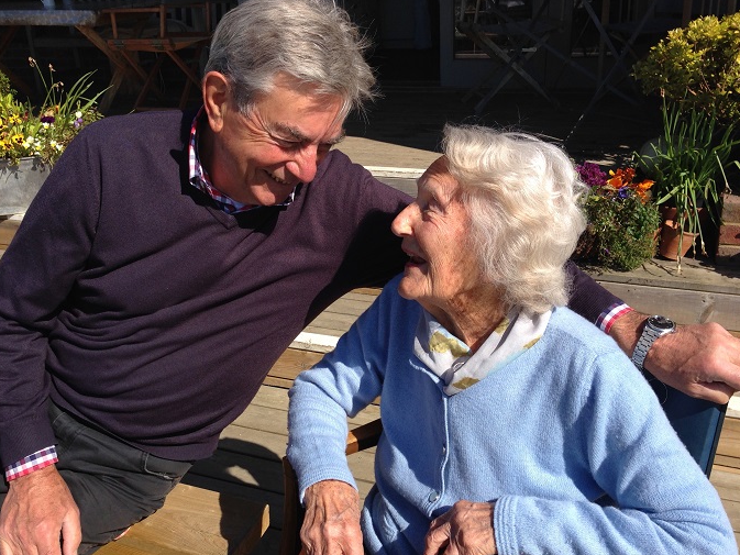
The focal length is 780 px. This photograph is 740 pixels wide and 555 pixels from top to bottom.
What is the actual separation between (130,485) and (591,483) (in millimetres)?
940

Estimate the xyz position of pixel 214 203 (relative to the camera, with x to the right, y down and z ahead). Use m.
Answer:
(-0.31, -0.15, 1.57)

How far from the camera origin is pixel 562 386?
1.29m

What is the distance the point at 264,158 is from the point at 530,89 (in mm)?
5051

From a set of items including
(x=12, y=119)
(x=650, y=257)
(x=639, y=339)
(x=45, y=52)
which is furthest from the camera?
(x=45, y=52)

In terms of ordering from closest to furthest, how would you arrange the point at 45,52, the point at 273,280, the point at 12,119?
the point at 273,280
the point at 12,119
the point at 45,52

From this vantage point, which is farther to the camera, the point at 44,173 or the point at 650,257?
the point at 44,173

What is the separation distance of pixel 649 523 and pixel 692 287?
7.14 ft

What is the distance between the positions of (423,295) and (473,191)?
0.20 meters

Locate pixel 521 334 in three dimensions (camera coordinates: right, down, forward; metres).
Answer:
(0.26, 0.10, 1.31)

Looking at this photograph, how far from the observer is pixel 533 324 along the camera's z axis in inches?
51.6

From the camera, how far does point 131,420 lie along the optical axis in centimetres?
164

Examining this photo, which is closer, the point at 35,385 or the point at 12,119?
the point at 35,385

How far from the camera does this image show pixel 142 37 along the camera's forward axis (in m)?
5.81

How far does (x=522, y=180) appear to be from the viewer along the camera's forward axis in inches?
51.3

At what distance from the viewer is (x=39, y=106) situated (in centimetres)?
682

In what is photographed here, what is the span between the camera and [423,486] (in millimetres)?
1477

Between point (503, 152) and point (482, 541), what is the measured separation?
25.4 inches

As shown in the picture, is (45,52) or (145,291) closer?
(145,291)

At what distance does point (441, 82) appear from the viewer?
23.3 feet

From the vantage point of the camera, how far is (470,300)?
1.39 meters

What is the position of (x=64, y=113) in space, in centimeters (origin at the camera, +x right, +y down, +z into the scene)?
(-170, -91, 433)

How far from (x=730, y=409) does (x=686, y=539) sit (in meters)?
1.35
